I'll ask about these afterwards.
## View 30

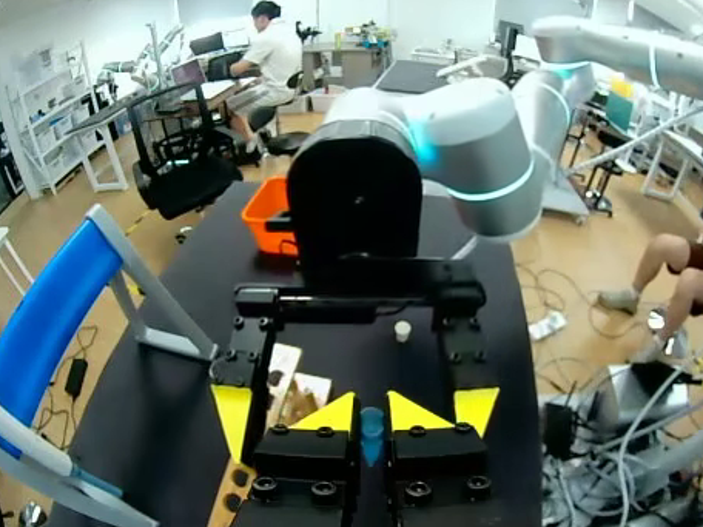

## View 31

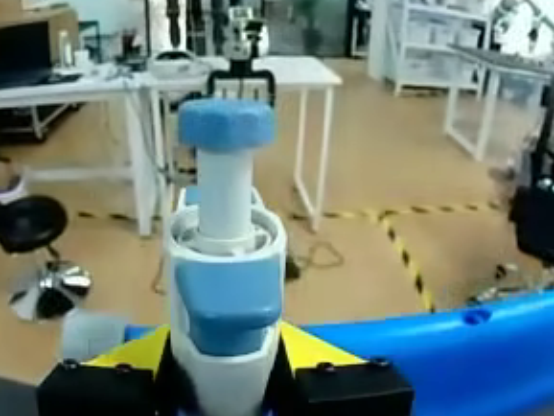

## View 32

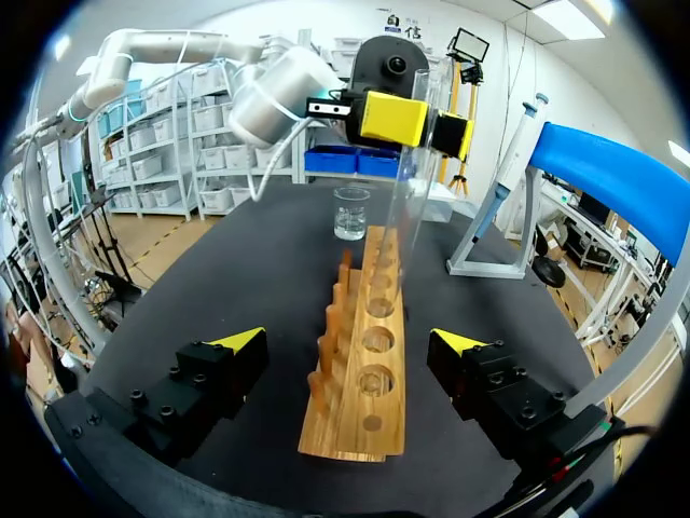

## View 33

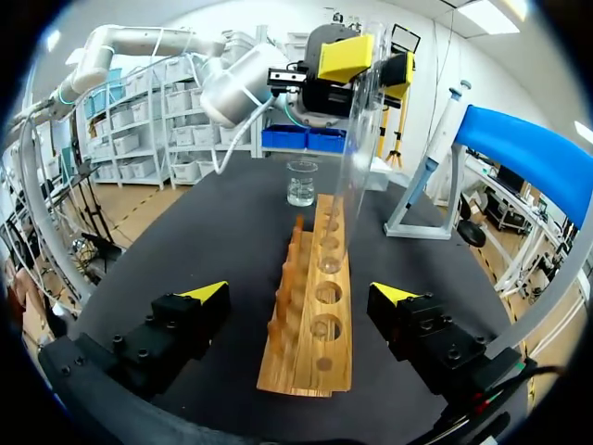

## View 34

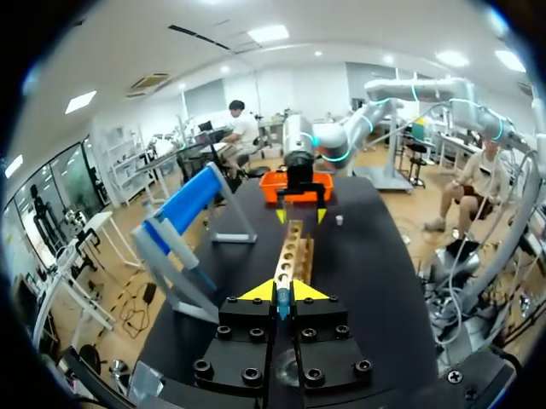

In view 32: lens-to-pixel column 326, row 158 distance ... 6 ft.
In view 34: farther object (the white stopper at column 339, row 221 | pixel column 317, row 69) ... Pixel column 317, row 69.
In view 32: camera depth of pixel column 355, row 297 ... 1 ft.
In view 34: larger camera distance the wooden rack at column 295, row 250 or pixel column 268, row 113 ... Pixel column 268, row 113.
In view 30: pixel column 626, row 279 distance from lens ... 5 ft.
